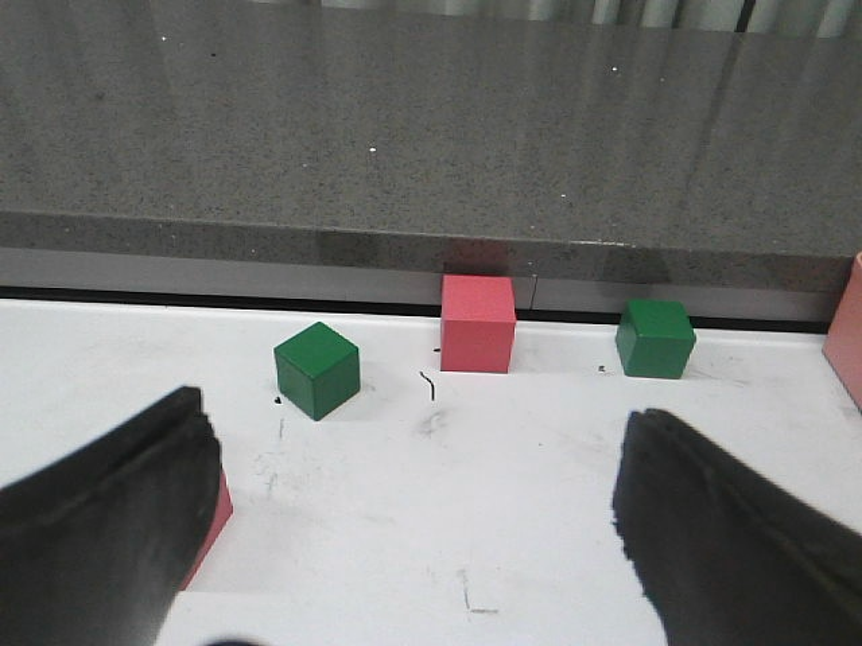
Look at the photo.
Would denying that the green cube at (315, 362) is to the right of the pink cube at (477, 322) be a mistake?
no
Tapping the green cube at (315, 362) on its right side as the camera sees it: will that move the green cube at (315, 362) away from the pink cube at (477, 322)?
yes
